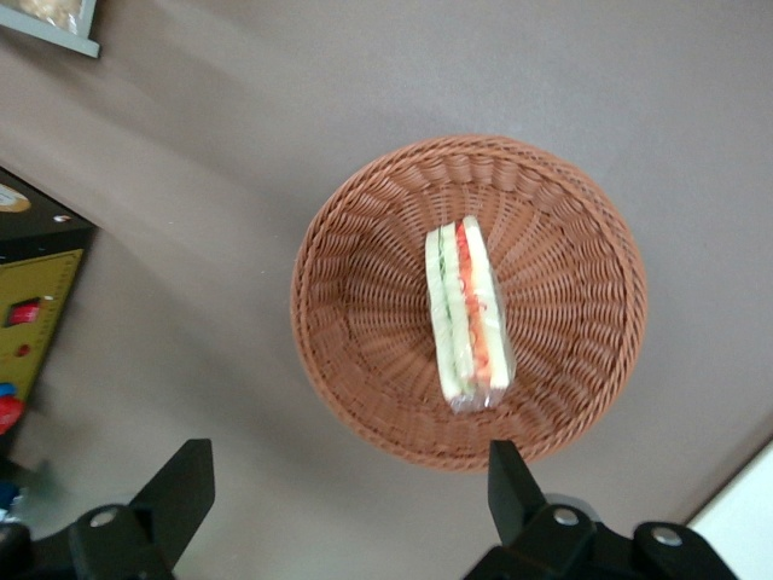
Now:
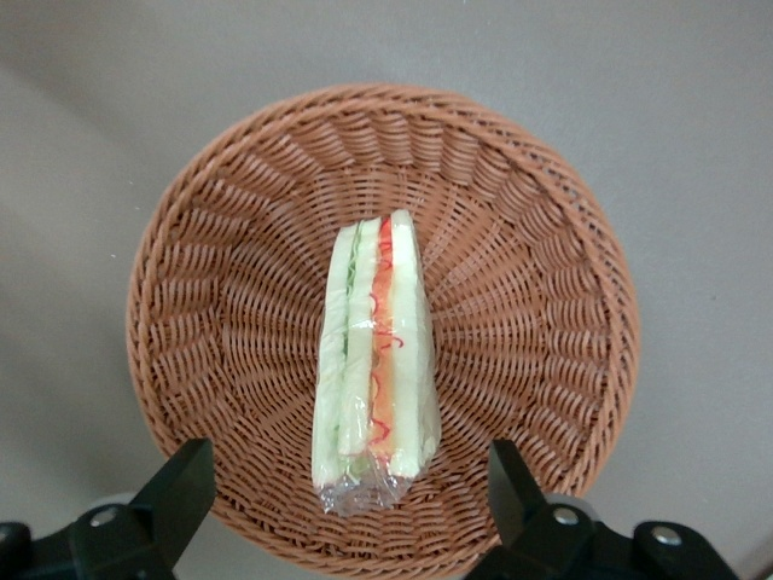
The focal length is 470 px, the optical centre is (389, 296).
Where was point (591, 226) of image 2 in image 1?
[603, 212]
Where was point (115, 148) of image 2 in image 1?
[256, 196]
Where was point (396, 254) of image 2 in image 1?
[471, 248]
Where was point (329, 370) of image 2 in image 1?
[442, 330]
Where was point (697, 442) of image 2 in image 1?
[704, 353]
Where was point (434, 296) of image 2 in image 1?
[498, 271]
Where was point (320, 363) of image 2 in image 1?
[434, 326]
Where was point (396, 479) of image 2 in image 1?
[495, 390]
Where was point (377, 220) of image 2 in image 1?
[452, 224]
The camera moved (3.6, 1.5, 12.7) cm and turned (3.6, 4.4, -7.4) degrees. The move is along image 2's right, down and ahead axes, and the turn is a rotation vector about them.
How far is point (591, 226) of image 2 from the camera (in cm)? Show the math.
In image 1: (603, 212)
Lens distortion: small
Corrected for the turn = (603, 212) rotated by (-3.6, -4.4, 7.4) degrees = (566, 269)
Shift in y = 269 − 226 = 43 px
Pixels from centre = 269 − 296 = -27 px
Depth = (focal length × move down − pixels from centre × move ahead) ÷ shift = (470 × 1.5 − (-27) × 12.7) ÷ 43 = (705 − (-342.9)) ÷ 43 = 1047.9 ÷ 43 = 24.4 cm
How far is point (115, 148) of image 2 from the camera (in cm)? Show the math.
In image 1: (256, 196)
Lens distortion: small
Corrected for the turn = (256, 196) rotated by (-3.6, -4.4, 7.4) degrees = (231, 206)
Shift in x = 231 − 115 = 116 px
Pixels from centre = 231 − 389 = -158 px
Depth = (focal length × move right − pixels from centre × move ahead) ÷ shift = (470 × 3.6 − (-158) × 12.7) ÷ 116 = (1692 − (-2006.6)) ÷ 116 = 3698.6 ÷ 116 = 31.9 cm
